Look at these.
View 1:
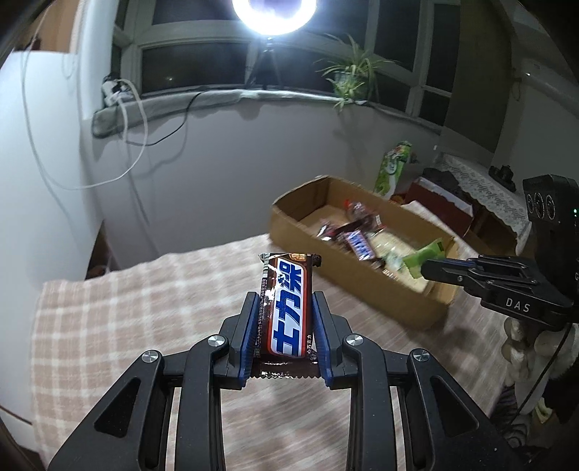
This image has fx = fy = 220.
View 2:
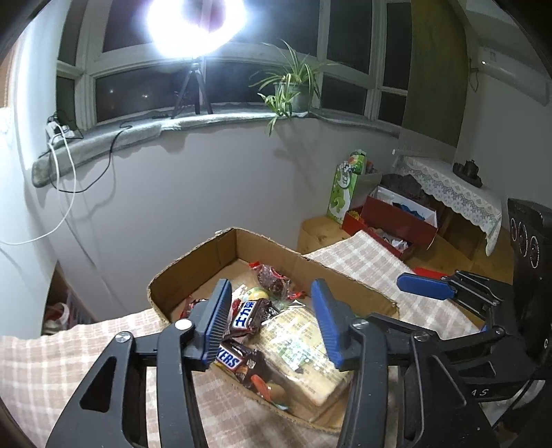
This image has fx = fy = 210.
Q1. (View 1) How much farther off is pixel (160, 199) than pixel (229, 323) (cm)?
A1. 50.1

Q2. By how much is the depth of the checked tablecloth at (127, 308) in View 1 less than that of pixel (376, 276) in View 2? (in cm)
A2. 12.4

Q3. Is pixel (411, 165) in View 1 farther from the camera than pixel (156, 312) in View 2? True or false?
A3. True.

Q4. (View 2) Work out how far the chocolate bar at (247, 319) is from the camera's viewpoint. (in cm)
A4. 20.1

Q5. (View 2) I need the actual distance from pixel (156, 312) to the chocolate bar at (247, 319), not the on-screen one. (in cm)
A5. 9.5

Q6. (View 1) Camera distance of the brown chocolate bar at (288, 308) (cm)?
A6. 10.9

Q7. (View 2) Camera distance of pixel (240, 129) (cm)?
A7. 55.7

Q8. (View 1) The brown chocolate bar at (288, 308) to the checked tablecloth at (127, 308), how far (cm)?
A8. 21.6

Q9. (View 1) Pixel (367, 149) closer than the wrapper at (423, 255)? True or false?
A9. False.

